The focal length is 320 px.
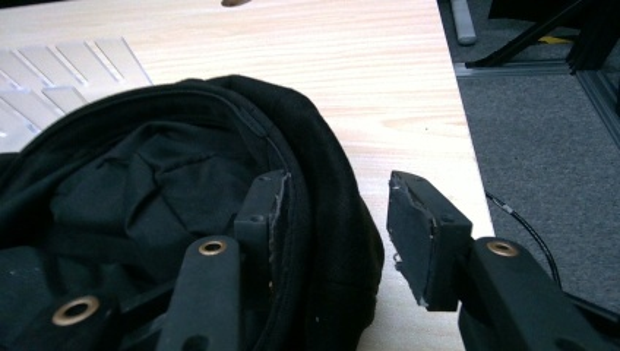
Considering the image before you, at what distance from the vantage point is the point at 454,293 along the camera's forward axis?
0.244 feet

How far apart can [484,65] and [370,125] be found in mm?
1333

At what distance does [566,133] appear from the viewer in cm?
106.0

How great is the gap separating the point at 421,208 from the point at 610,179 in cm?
122.0

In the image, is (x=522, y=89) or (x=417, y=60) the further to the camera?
(x=522, y=89)

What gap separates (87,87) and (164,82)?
68 millimetres

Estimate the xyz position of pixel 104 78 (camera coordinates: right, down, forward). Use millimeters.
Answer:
(-185, -87, 284)

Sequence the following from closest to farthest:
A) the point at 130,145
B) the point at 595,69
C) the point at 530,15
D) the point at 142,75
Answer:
the point at 130,145 → the point at 142,75 → the point at 595,69 → the point at 530,15

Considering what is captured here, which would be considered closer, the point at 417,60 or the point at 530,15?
the point at 417,60

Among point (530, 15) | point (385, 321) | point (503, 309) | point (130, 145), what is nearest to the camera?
point (503, 309)

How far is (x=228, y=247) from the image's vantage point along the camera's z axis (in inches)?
2.68

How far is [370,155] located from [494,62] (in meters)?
1.350

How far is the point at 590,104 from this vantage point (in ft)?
3.671

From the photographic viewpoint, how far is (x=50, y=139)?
0.197 metres

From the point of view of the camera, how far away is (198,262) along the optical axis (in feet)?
0.209

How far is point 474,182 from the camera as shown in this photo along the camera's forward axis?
19.7cm

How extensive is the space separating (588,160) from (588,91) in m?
0.342

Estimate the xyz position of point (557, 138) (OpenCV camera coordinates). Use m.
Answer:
(0.830, -0.124, 1.054)

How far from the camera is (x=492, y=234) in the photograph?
0.175 metres

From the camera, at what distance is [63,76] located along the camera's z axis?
286 mm

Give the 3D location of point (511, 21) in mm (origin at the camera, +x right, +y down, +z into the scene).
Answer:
(921, -704, 1441)

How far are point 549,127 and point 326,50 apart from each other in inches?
43.84

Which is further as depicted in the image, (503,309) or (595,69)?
(595,69)
